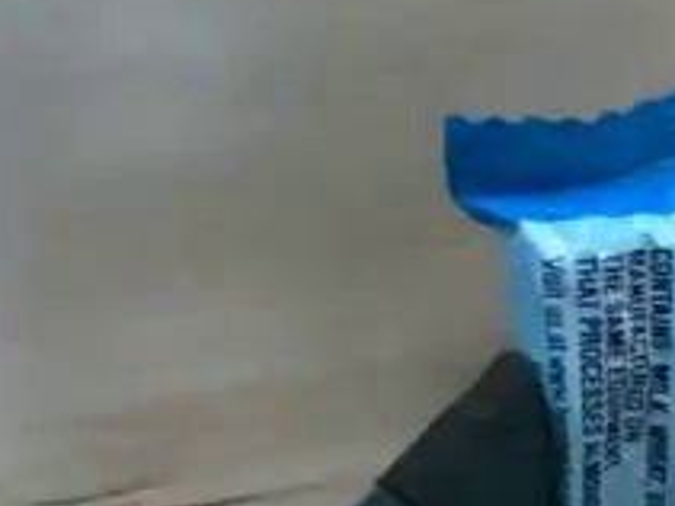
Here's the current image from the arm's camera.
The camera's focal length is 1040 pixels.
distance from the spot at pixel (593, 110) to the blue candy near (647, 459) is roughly 3.8 centimetres
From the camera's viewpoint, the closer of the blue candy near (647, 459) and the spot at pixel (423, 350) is the blue candy near (647, 459).
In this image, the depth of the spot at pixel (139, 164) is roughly 11.2 centimetres.
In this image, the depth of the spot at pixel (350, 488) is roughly 12.2 centimetres.
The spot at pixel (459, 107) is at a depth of 10.7 centimetres.
